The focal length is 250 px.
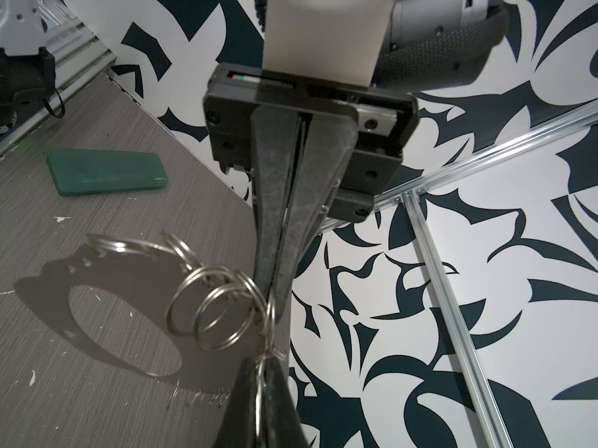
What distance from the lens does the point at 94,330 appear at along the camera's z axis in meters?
0.331

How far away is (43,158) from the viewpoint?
34.5cm

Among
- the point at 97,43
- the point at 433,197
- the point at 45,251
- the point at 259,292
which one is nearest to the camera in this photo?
the point at 259,292

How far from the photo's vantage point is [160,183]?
1.627ft

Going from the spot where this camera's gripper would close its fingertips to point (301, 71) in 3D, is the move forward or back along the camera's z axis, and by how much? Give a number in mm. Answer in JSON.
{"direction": "forward", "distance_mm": 28}

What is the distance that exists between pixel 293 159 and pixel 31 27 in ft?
1.177

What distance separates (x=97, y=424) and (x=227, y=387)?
0.230 m

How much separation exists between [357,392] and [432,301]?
0.261m

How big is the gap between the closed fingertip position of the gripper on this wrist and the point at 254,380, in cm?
1.5

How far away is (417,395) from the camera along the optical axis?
54.8 cm

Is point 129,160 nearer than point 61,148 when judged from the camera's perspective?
No

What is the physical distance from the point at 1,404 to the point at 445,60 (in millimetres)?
516

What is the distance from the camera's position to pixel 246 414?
65mm

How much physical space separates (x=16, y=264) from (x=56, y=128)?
22.9 centimetres

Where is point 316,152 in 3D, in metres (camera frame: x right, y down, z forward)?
(0.006, -0.028, 0.106)

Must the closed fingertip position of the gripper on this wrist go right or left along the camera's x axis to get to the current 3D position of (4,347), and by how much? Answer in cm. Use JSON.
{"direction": "left", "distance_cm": 33.9}

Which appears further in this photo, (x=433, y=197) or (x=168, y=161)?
(x=433, y=197)

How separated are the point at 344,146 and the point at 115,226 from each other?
460mm

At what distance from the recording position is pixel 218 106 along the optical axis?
113mm

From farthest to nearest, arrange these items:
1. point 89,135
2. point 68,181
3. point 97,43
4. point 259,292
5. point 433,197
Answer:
point 433,197
point 97,43
point 89,135
point 68,181
point 259,292

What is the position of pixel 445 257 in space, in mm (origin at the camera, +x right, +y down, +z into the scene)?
(340, 75, 663)

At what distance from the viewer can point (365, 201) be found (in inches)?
6.09

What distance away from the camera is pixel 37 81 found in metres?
0.260

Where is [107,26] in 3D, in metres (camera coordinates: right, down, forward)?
(-0.414, -0.401, 0.487)

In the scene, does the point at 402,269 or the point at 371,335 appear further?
the point at 402,269

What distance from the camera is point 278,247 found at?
99 mm

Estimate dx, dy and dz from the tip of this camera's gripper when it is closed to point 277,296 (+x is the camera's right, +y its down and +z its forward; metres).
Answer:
(0.007, -0.026, 0.002)
